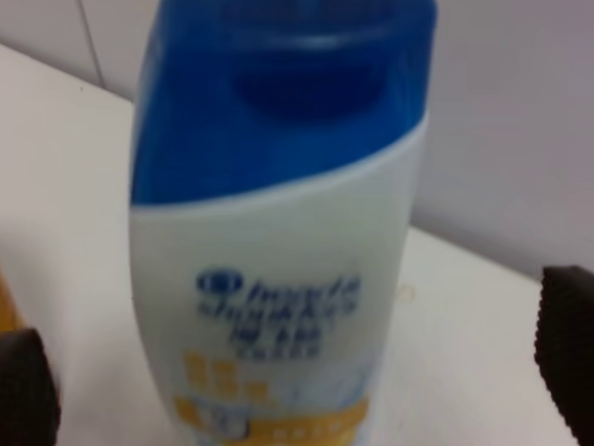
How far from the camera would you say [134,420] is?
0.236 meters

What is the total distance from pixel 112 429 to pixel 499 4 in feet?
0.666

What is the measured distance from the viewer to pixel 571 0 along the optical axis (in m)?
0.203

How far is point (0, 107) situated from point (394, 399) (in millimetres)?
277

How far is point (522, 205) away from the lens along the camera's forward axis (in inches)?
10.83

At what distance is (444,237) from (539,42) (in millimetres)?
116

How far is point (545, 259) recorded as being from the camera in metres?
0.287

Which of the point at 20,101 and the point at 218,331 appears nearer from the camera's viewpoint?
the point at 218,331

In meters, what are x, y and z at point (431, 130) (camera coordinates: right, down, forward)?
(0.058, -0.040, 0.274)

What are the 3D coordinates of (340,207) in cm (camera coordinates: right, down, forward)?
(0.7, -0.3, 10.6)

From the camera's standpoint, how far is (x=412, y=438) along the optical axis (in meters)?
0.231

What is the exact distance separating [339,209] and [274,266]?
0.057 ft

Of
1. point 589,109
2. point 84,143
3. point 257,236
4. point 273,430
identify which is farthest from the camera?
point 84,143

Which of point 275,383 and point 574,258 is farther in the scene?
point 574,258

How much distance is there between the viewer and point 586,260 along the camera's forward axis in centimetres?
27.6

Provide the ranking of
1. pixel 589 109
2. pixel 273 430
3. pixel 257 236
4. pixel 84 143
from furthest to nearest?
pixel 84 143, pixel 589 109, pixel 273 430, pixel 257 236

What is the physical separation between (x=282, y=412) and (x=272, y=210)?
64 mm

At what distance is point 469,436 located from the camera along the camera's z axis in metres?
0.232

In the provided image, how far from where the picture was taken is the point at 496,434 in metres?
0.232

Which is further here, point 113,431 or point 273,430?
point 113,431

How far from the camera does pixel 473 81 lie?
0.806 ft

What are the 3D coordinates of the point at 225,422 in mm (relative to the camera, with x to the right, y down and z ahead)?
(-18, 49, 157)

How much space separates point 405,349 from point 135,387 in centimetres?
10.7
